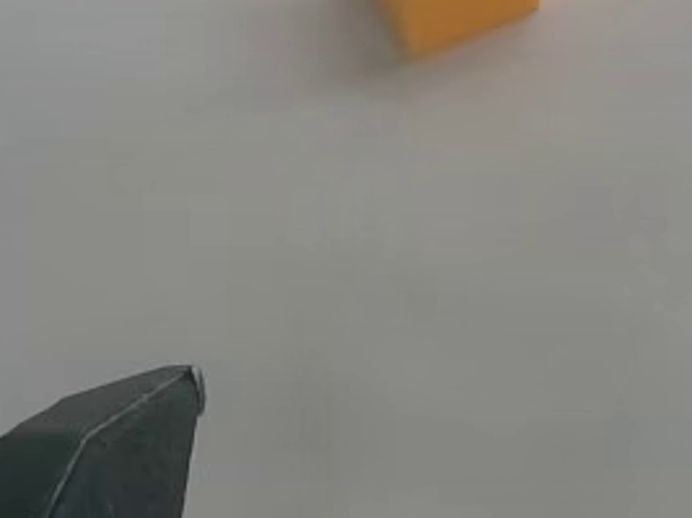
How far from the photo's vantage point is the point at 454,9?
7.89 inches

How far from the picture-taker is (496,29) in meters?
0.208

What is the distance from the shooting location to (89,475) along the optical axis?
73 millimetres

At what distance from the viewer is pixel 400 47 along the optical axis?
211 millimetres
